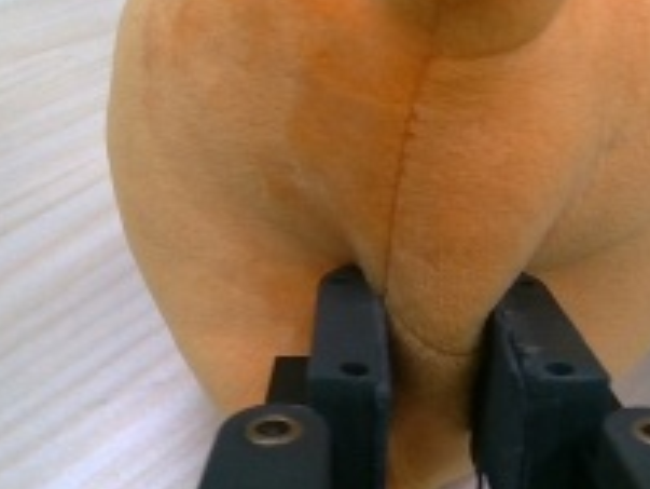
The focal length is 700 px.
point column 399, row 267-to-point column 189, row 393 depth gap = 8.2 centimetres
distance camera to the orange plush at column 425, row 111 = 8.7 centimetres
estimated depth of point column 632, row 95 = 9.8 centimetres
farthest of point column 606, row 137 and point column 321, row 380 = point column 606, row 137
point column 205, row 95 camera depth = 9.1 centimetres
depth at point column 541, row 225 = 8.4 centimetres
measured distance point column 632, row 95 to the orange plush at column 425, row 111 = 3.4 centimetres
